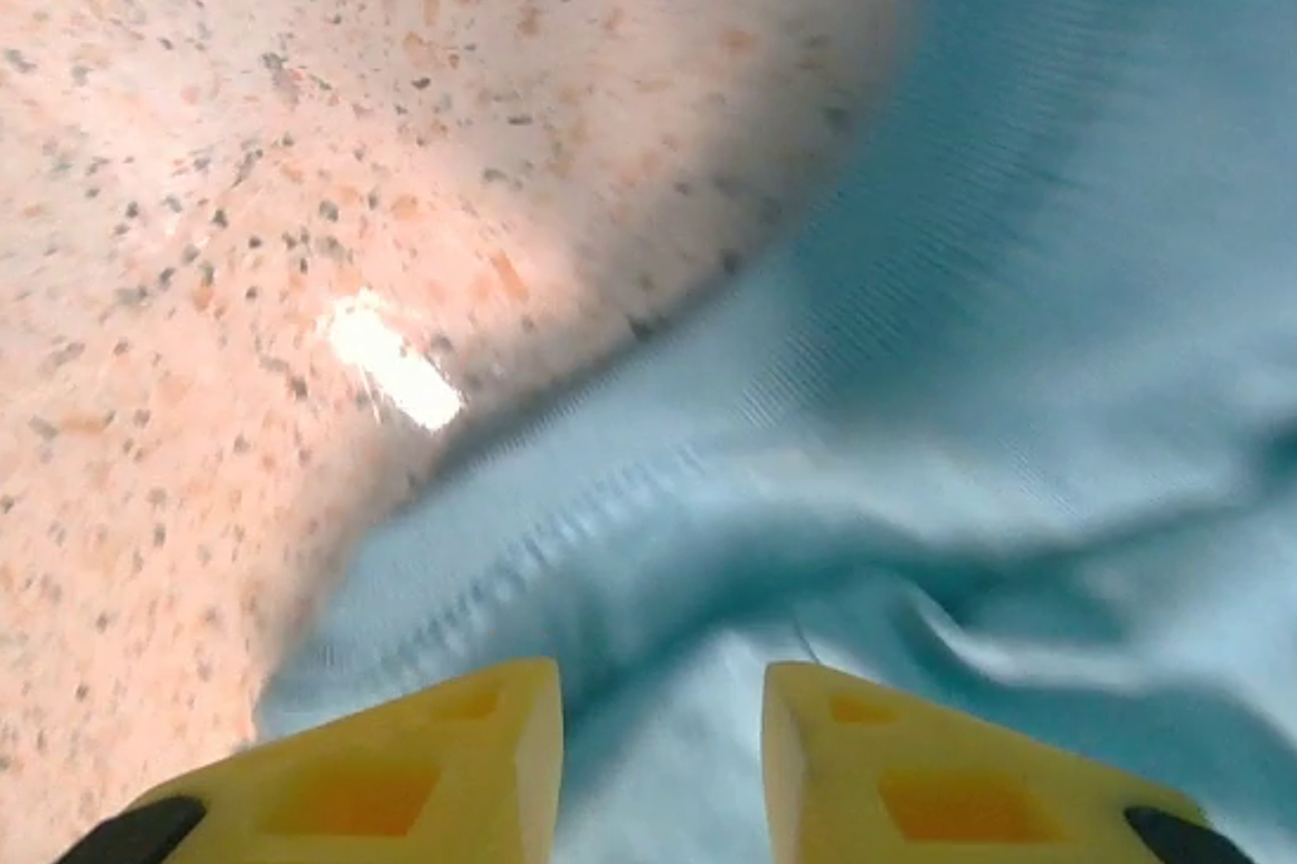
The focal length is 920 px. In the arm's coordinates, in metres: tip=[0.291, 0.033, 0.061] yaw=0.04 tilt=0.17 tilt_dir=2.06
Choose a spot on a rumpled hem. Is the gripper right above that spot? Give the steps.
Rumpled hem: pixel (602, 538)
Where the gripper would land: (687, 502)
Offset right in the image ≈ -0.012 m
Offset up in the image ≈ -0.008 m
Image right, in the arm's axes = (cos(yaw), sin(yaw)) = (cos(0.04), sin(0.04)) = (0.999, 0.040)
Image up, in the arm's axes = (-sin(yaw), cos(yaw)) = (-0.040, 0.999)
Move = offset right * image right + offset up * image up = -0.012 * (0.999, 0.040) + (-0.008) * (-0.040, 0.999) = (-0.012, -0.008) m
Target = tip + move = (0.291, 0.033) + (-0.012, -0.008) = (0.279, 0.025) m
Length of the move = sqrt((-0.012)^2 + (-0.008)^2) = 0.014 m
Lined up (within 0.02 m)? 0.014 < 0.02, so yes
